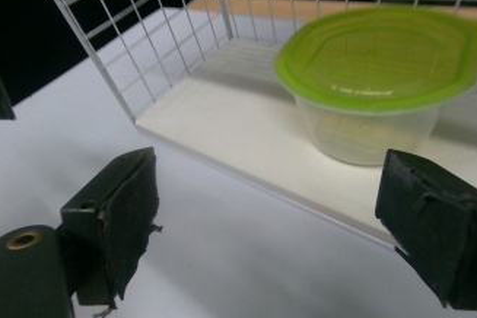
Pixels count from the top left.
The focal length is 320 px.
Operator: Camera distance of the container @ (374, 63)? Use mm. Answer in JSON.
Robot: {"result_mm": 173}
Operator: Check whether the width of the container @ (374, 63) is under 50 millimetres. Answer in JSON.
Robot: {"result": false}
